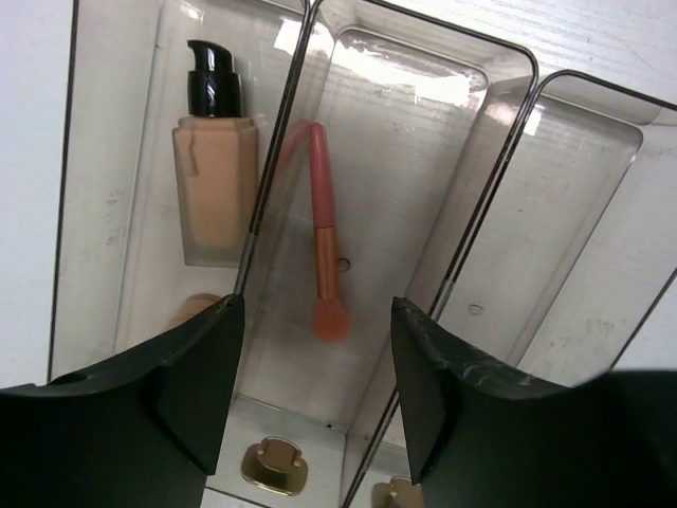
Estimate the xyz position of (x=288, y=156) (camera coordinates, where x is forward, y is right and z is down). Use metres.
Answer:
(0.200, -0.020, -0.049)

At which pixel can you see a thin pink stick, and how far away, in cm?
(324, 249), 21.5 cm

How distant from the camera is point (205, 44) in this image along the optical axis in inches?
6.90

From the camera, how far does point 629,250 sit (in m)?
0.211

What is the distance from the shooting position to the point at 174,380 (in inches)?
3.37

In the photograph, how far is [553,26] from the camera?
7.11 inches

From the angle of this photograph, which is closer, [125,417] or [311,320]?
[125,417]

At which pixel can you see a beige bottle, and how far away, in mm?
[216,180], 187 mm

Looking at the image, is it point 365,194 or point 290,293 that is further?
point 290,293

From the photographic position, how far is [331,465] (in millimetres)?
241

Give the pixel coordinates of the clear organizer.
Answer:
[497,180]

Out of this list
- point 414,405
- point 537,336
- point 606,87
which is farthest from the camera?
point 537,336

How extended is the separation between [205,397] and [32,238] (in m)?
0.206

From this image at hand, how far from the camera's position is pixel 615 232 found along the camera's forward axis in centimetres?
20.9

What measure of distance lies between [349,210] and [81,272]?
16.6 cm

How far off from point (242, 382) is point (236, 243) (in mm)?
108

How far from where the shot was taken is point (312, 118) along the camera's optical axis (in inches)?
7.94

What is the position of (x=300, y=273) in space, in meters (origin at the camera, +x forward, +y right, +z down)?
(0.233, -0.017, 0.009)

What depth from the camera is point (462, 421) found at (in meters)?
0.067

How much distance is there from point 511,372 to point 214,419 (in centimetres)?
7.8
